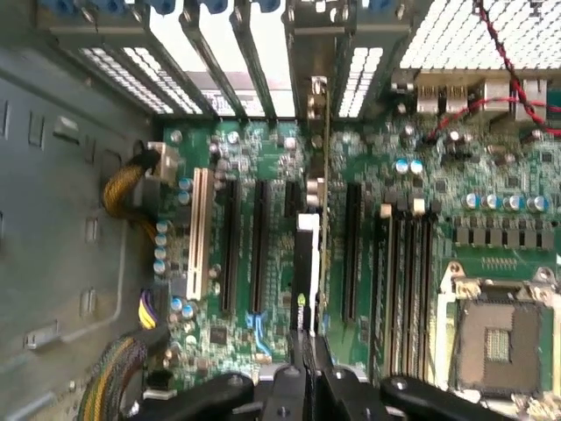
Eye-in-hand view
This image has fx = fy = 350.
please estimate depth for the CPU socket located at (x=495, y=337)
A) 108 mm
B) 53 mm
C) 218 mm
C
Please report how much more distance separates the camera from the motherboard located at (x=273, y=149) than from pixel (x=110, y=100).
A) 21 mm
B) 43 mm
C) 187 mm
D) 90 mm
B
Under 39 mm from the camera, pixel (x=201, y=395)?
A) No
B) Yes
A
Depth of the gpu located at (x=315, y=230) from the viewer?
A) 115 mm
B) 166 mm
B
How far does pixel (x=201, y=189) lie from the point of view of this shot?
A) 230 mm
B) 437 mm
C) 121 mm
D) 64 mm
A
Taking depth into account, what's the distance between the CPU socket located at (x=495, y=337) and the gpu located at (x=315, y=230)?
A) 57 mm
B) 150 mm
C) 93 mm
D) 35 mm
B
